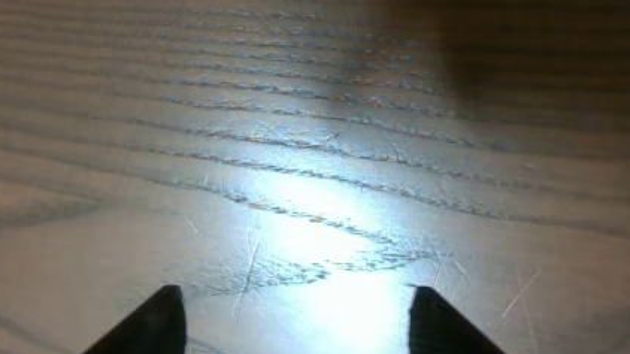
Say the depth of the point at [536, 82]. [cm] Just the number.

12.2

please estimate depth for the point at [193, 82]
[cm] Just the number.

14.1

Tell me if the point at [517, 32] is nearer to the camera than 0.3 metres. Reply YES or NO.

YES

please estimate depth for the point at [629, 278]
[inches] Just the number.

5.4

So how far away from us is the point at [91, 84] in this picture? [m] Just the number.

0.149

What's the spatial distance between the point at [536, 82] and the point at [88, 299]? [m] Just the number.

0.169

